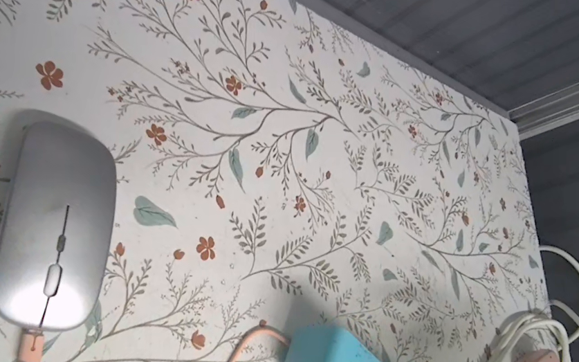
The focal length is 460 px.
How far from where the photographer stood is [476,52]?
0.68 meters

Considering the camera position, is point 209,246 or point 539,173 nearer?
point 209,246

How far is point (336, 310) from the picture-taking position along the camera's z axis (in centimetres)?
39.6

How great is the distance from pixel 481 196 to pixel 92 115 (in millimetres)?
519

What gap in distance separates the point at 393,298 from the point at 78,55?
33.8cm

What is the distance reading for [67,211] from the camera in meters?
0.23

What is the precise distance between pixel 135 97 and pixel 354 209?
22.7 cm

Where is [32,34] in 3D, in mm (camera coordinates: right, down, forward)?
(-156, -82, 277)

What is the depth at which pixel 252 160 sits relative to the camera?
1.233 ft

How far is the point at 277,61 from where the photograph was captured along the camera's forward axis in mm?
431

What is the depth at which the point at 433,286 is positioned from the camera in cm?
51.1

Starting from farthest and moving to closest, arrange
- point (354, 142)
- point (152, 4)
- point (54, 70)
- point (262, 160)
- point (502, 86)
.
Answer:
point (502, 86) > point (354, 142) > point (262, 160) > point (152, 4) > point (54, 70)

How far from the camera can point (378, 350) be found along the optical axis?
42.2 cm

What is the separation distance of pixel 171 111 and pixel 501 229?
0.50 m

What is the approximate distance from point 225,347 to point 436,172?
1.199ft

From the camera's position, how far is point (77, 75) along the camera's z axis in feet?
0.95

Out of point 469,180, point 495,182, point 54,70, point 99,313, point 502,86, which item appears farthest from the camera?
point 502,86

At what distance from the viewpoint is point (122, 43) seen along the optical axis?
321 mm

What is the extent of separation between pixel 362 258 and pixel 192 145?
0.636 ft

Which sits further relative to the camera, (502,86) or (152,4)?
(502,86)

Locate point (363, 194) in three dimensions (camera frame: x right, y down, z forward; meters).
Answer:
(0.070, 0.014, 0.469)

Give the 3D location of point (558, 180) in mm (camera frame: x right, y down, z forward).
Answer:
(421, 6, 804)

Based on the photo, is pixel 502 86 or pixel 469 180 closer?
pixel 469 180
